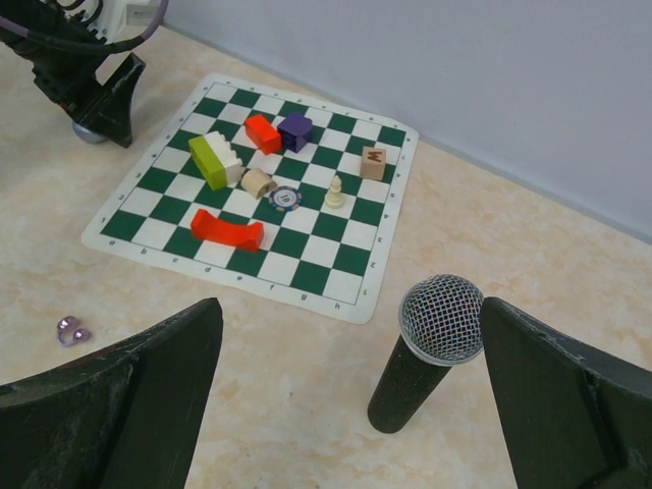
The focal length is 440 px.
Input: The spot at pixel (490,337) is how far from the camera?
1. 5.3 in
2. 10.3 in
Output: 1
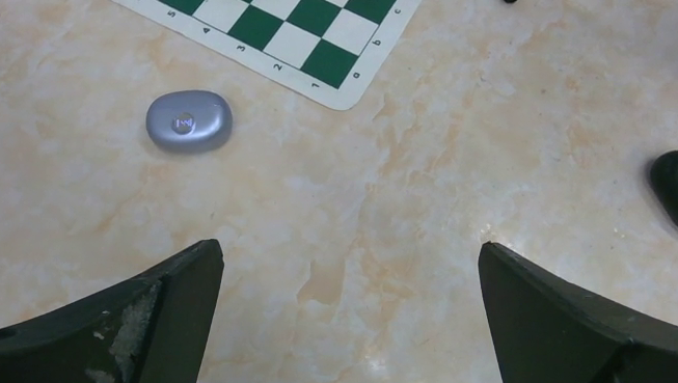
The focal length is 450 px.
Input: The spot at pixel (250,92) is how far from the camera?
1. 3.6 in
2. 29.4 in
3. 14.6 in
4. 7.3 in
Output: 3
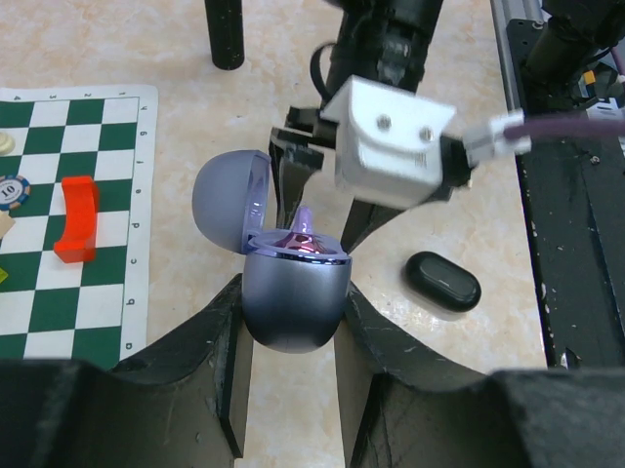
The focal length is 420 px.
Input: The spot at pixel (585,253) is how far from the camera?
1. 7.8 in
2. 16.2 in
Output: 2
